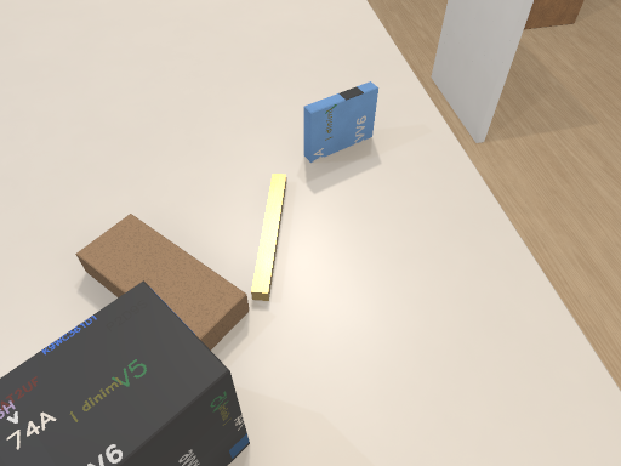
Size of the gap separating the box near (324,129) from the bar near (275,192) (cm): 3 centimeters
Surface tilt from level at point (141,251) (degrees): 0 degrees
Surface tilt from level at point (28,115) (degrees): 0 degrees
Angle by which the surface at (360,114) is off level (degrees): 90 degrees
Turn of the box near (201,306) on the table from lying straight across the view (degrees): 37 degrees
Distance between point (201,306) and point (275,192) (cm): 13 centimeters
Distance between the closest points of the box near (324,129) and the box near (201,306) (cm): 15 centimeters
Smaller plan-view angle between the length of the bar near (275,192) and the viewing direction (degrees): 4 degrees
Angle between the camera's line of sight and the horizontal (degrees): 50 degrees
